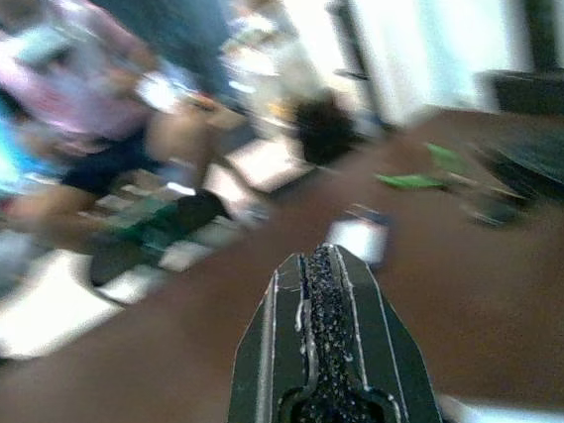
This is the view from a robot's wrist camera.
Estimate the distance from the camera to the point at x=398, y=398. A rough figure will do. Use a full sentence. Along the camera's viewing axis, the point at x=398, y=398 is 63 millimetres out.
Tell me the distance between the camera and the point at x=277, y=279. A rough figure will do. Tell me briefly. The point at x=277, y=279 sits 89 millimetres from the camera.
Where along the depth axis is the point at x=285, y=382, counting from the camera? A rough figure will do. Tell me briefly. The point at x=285, y=382 is at a depth of 65 millimetres.
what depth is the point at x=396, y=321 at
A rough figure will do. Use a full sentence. The camera's distance to the point at x=396, y=321 comes out to 76 millimetres.
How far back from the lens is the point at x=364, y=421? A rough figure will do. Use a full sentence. The point at x=364, y=421 appears at a camera distance of 62 millimetres.
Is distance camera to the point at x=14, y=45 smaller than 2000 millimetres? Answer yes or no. yes
